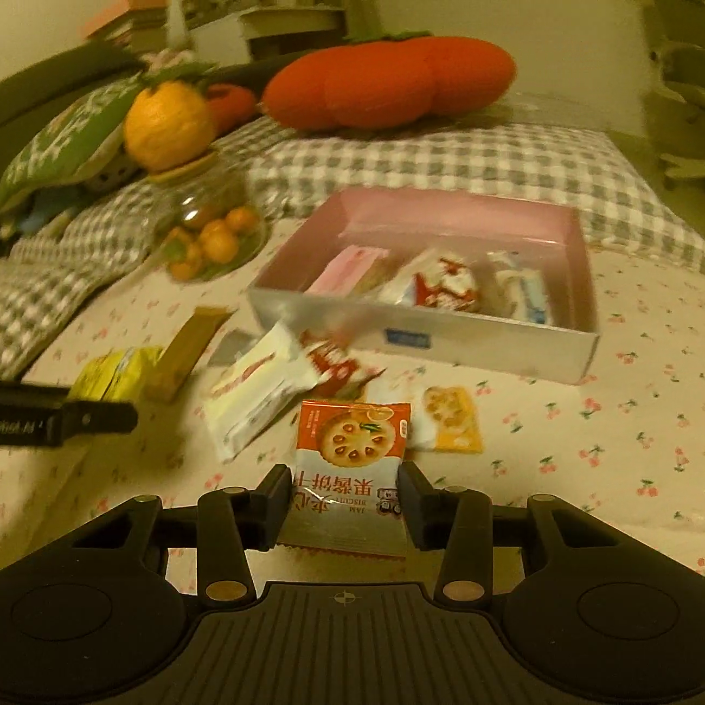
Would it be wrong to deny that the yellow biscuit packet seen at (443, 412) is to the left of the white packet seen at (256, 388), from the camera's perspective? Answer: No.
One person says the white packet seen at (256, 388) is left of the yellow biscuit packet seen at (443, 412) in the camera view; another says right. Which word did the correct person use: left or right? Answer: Left.
